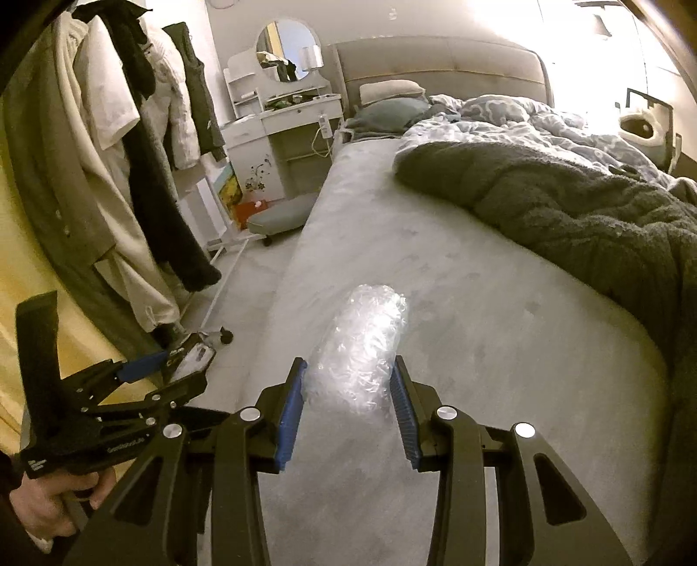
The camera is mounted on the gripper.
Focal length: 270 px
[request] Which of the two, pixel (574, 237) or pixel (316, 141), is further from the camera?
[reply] pixel (316, 141)
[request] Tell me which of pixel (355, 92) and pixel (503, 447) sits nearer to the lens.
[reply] pixel (503, 447)
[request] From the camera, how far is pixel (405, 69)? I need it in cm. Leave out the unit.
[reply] 115.6
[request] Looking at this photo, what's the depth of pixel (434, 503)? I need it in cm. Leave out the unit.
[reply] 12.2
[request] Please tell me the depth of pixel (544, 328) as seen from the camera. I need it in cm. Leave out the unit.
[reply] 19.7
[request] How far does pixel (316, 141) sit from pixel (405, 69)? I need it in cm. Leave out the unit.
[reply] 73.3
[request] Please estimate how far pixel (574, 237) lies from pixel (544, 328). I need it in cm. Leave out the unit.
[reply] 12.5
